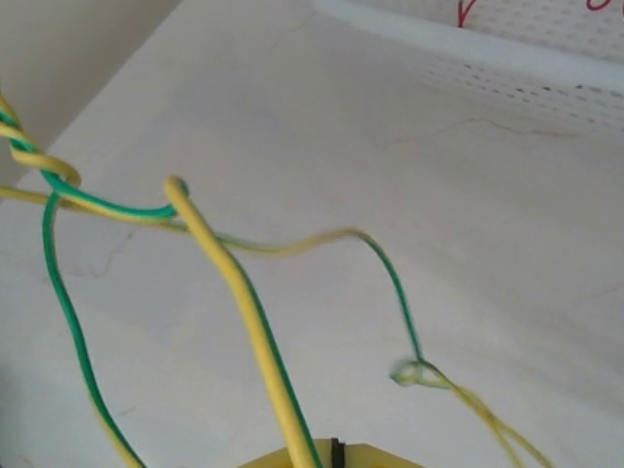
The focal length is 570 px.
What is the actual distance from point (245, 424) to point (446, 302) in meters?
0.148

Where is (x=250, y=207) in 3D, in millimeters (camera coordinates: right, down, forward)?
(-48, -20, 450)

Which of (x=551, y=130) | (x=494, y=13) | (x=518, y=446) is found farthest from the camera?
(x=494, y=13)

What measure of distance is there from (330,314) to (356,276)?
1.20 inches

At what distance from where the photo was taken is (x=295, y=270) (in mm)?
401

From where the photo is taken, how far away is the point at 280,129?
48.0 cm

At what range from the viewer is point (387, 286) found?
1.192 ft

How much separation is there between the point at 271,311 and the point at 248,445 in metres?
0.090

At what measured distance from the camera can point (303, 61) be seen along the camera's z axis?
1.672 ft

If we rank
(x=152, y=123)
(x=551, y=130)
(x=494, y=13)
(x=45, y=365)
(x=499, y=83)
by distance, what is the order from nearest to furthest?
(x=499, y=83) → (x=551, y=130) → (x=494, y=13) → (x=45, y=365) → (x=152, y=123)

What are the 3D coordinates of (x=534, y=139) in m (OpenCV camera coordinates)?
(0.144, -0.061, 0.370)

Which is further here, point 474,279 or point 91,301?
point 91,301

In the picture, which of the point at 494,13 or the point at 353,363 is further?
the point at 494,13

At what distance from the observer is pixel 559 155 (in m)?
0.357

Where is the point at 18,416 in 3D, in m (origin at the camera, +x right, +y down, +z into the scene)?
(-0.230, 0.143, 0.447)

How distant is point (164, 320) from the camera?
0.431m

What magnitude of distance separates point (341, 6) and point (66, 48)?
44.5 cm

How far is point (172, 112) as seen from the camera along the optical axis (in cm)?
55.7

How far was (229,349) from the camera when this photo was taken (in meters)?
0.392

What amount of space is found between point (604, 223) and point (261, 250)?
8.97 inches

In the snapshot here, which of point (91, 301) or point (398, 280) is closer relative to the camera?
point (398, 280)

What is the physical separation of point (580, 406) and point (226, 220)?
11.21 inches

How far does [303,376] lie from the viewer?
0.357 m
